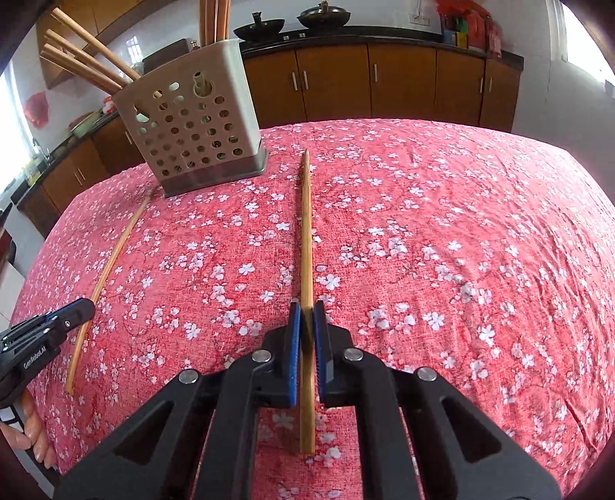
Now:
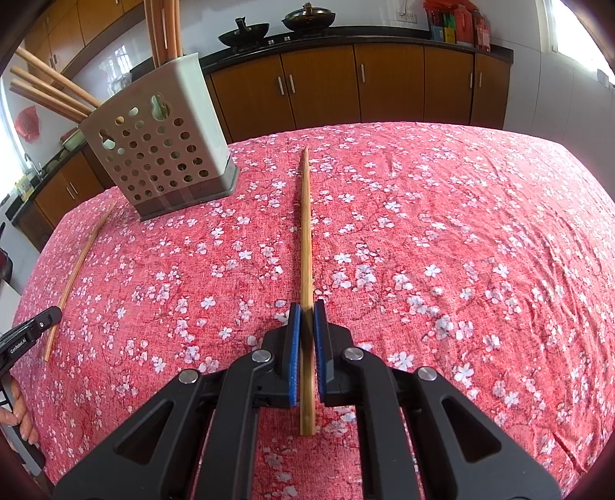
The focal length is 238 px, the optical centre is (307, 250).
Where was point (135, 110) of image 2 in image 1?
[176, 85]
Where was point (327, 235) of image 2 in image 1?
[360, 211]
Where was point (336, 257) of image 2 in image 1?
[370, 230]
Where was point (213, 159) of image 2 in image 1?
[248, 138]
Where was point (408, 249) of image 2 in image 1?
[433, 227]
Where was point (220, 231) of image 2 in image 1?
[254, 205]
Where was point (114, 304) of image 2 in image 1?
[138, 274]
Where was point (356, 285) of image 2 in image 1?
[390, 254]
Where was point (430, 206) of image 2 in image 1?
[449, 193]
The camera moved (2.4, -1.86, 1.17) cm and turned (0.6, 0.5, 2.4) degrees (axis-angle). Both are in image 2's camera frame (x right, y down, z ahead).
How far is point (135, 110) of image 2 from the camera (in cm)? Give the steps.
Same point in image 1: (176, 85)
Lens distortion: too large to triangulate
Depth by eye ~ 13.4 cm
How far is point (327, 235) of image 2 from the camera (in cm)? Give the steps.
Same point in image 1: (360, 211)
Lens distortion: small
Without the rotation = (360, 211) rotated by (-0.6, -0.5, -2.4) degrees = (356, 211)
Shift in x = 356 - 327 = 29 px
Pixels from centre = 356 - 307 = 49 px
Depth = (focal length * move right - pixels from centre * move ahead) / shift = (238 * 2.4 - 49 * 1.17) / 29 = (571.2 - 57.33) / 29 = 513.87 / 29 = 17.7 cm
